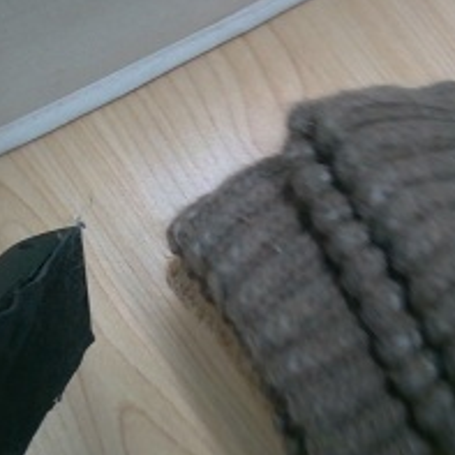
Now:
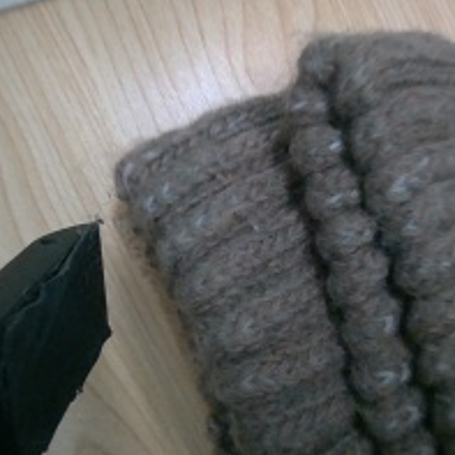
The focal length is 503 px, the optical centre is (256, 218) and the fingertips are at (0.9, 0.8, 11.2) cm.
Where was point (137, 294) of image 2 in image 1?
[195, 345]
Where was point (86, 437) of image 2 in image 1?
out of view
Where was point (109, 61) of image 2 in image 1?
[140, 155]
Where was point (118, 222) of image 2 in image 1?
[172, 279]
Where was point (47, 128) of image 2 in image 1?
[98, 218]
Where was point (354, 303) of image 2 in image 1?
[364, 289]
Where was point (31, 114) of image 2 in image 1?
[83, 209]
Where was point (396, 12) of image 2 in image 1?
[369, 71]
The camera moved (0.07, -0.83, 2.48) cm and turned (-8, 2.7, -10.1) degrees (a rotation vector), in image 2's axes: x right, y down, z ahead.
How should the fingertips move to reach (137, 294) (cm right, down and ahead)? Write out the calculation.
In image 1: (195, 345)
Lens distortion: small
Corrected for the turn = (195, 345) rotated by (8, -2.7, 10.1) degrees = (158, 259)
Shift in y = 259 - 294 = -35 px
Pixels from centre = 259 - 218 = 41 px
Depth = (focal length * move down - pixels from centre * move ahead) / shift = (503 * (-0.83) - 41 * 2.48) / (-35) = (-417.49 - 101.68) / (-35) = -519.17 / (-35) = 14.8 cm
Right of the camera = (x - centre x) * depth / focal length = (137 - 256) * 14.8 / 503 = -3.5 cm
Down from the camera = (y - centre y) * depth / focal length = (294 - 218) * 14.8 / 503 = 2.2 cm
Offset = (right, down, depth) - fingertips = (-3.5, 2.2, 14.8) - (0.9, 0.8, 11.2) = (-4.4, 1.4, 3.6) cm
Is that point where the fingertips would close? no
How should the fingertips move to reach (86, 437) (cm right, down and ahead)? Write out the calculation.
In image 1: out of view, so can't triangulate
Estimated depth ~ 14.2 cm
Right of the camera = (x - centre x) * depth / focal length = (86 - 256) * 14.2 / 503 = -4.8 cm
Down from the camera = (y - centre y) * depth / focal length = (437 - 218) * 14.2 / 503 = 6.2 cm
Offset = (right, down, depth) - fingertips = (-4.8, 6.2, 14.2) - (0.9, 0.8, 11.2) = (-5.7, 5.4, 3.0) cm
Is that point where the fingertips would close? no
